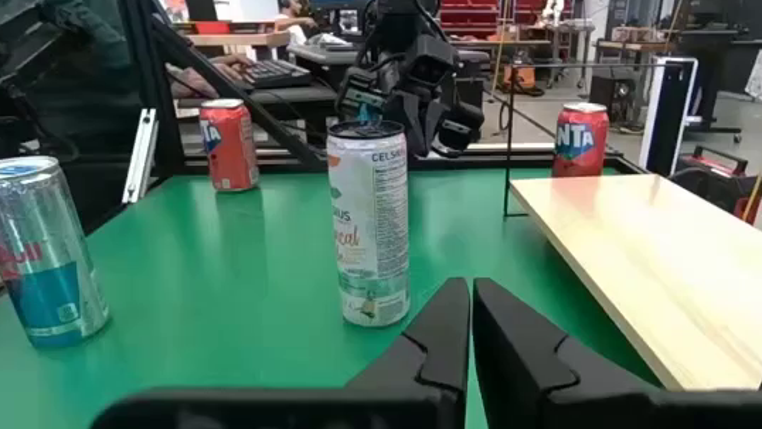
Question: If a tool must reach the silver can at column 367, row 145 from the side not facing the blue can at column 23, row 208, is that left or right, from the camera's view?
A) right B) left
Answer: A) right

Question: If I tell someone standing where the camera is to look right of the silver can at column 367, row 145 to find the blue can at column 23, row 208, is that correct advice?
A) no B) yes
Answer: A) no

